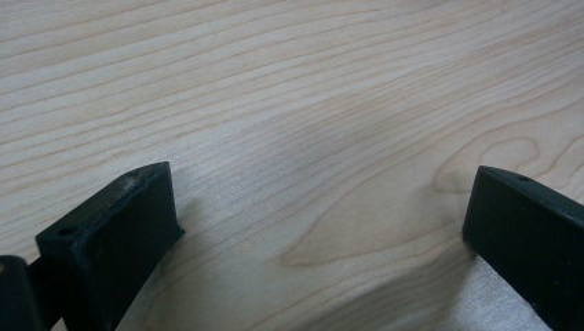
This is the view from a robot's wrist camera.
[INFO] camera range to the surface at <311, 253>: 9 cm
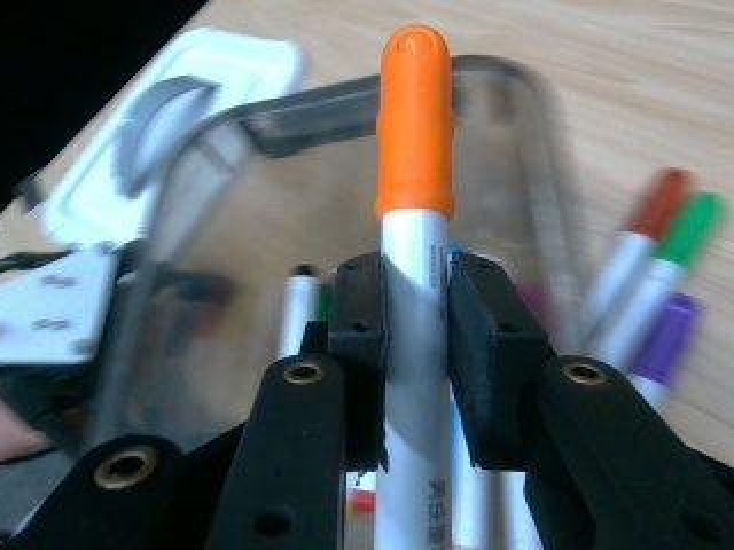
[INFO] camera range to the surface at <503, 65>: 18 cm
